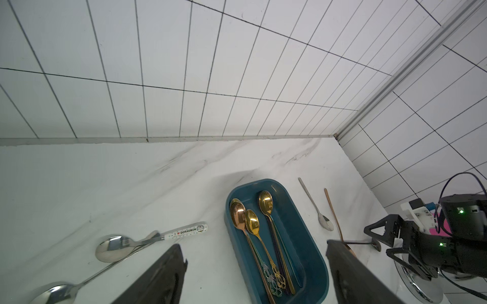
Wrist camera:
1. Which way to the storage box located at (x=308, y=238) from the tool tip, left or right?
right
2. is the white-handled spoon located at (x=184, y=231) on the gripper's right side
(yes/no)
No.
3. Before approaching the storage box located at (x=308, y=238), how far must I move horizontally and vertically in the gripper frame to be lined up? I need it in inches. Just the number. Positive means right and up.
[4.8, -9.3]
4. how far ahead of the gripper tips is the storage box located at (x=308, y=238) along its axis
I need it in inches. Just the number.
7.5
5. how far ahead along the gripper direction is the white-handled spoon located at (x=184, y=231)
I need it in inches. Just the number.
6.9
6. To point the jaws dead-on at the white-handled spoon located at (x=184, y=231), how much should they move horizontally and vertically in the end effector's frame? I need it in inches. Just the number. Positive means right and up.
[-5.3, -7.8]
